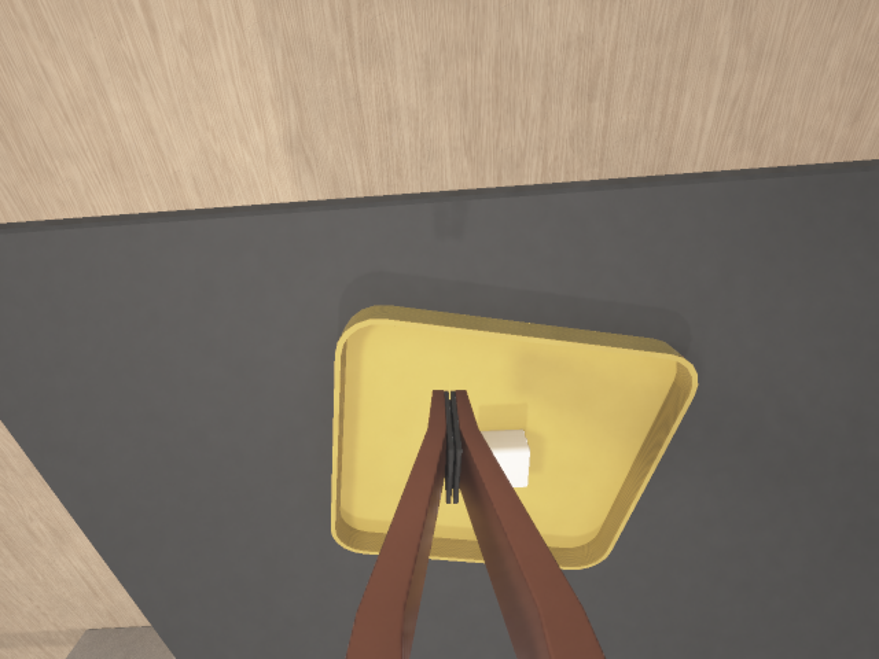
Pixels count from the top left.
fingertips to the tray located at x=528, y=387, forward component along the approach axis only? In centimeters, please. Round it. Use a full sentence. To be level with the tray located at x=528, y=387, the gripper must still advance 6cm.
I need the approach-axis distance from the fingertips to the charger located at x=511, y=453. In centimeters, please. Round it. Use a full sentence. Along the tool axis, the charger located at x=511, y=453 sits beyond the tool tip by 4cm.
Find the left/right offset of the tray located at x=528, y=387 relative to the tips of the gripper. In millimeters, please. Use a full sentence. The left/right gap between the gripper fingers and the tray located at x=528, y=387 measures 50mm right.
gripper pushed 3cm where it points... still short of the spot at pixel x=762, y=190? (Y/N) Y
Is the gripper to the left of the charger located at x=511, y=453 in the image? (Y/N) Y
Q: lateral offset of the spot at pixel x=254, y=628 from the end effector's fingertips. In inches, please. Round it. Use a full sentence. The horizontal offset in the image from the tool tip to the spot at pixel x=254, y=628 is 6in left.
